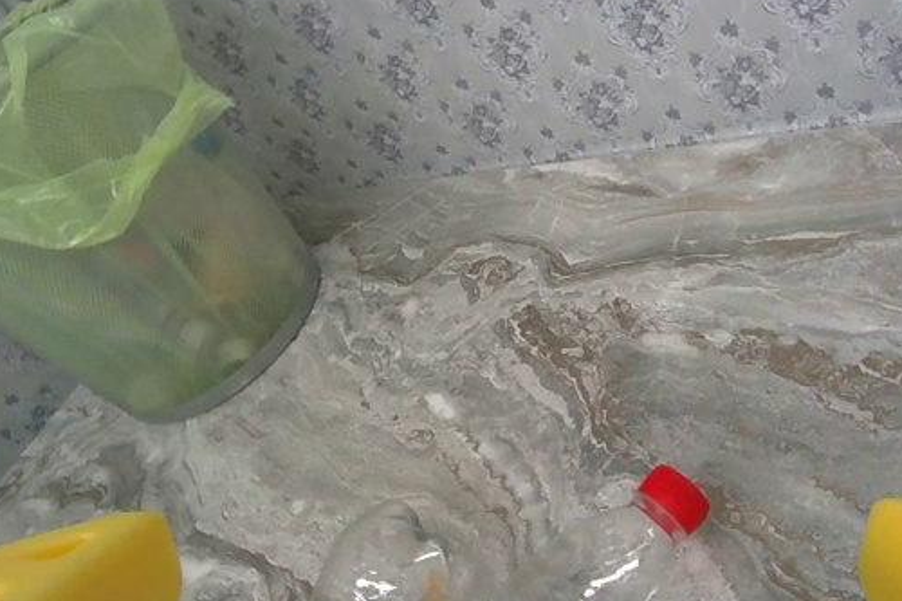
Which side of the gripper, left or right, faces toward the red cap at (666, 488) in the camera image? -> right
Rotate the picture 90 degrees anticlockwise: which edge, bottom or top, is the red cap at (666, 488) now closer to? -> top
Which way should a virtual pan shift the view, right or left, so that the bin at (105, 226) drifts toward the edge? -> right
